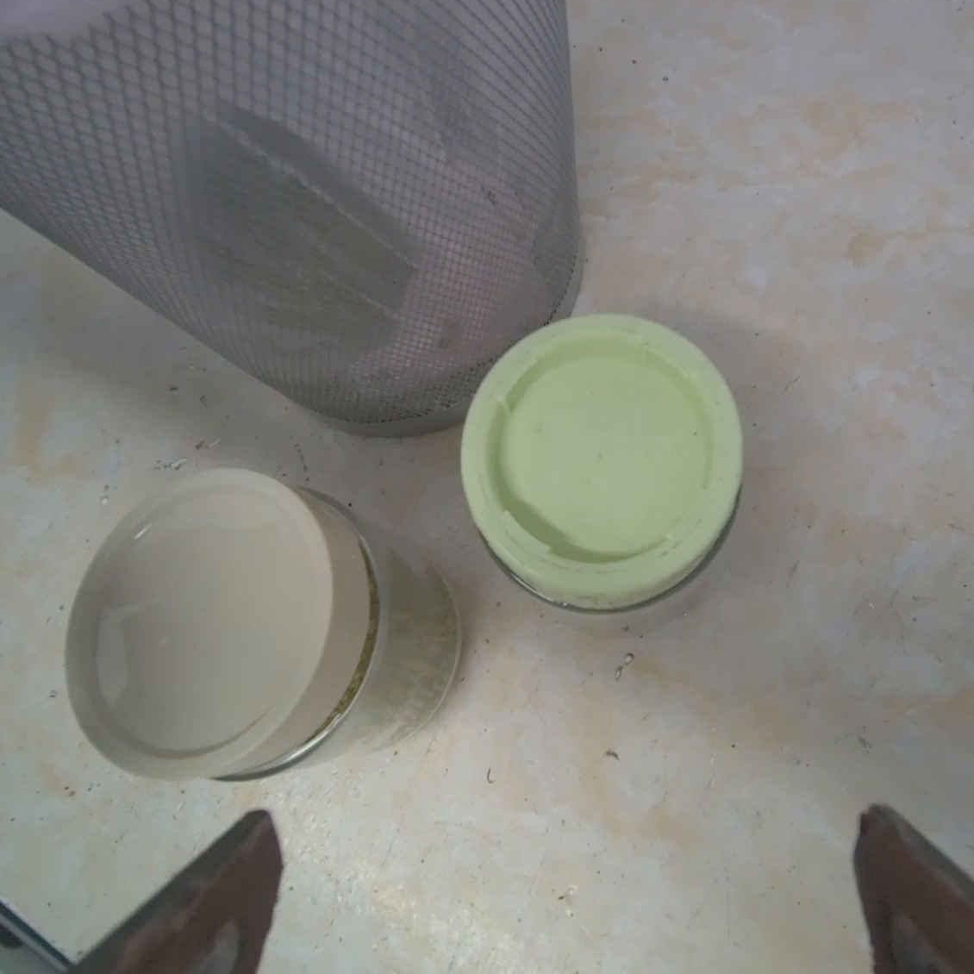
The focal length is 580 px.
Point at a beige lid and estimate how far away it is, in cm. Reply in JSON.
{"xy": [226, 598], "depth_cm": 15.4}
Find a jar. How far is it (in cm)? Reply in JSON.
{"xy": [599, 454], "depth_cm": 15.9}
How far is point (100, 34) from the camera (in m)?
0.112
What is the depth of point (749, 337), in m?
0.276
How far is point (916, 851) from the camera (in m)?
0.080
